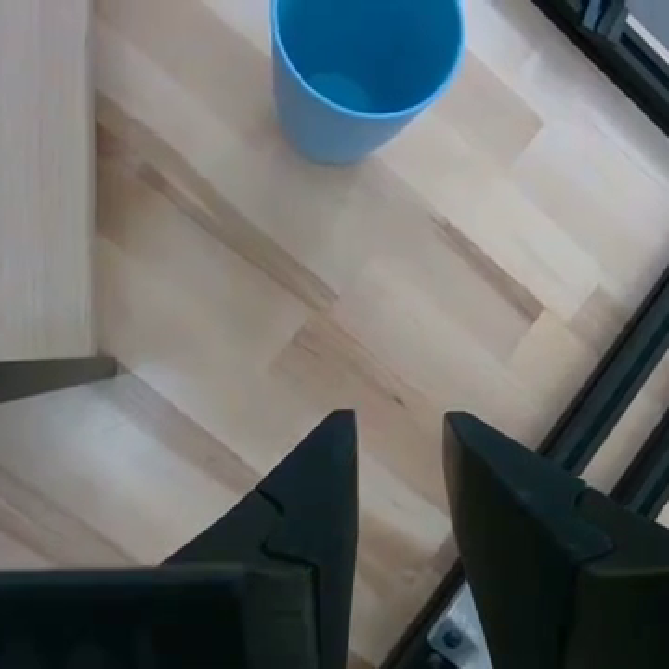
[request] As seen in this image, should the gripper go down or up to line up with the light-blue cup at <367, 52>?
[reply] up
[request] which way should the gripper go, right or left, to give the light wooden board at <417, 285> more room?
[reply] left
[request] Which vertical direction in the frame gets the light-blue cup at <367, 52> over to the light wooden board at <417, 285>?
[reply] down
